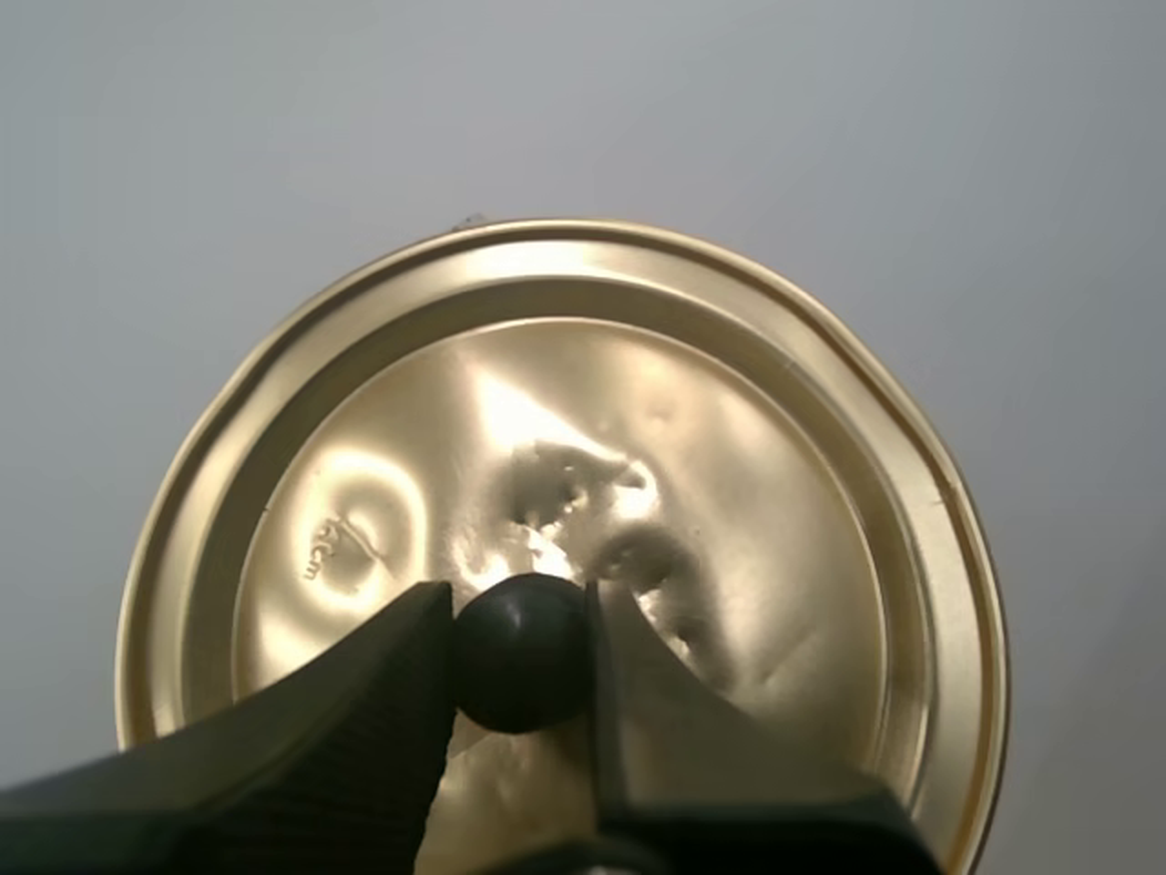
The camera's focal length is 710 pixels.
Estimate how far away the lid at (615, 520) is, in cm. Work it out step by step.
Physical size ≈ 16.0 cm
Edge pixels: (180, 453), (994, 579)
Size in pixels = √((994 − 180)² + (579 − 453)²) = 824 px
Depth = focal length × physical size / size in pixels = 710 × 16.0 / 824 = 13.8 cm
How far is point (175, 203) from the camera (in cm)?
26.1
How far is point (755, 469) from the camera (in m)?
0.140
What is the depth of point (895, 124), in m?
0.259
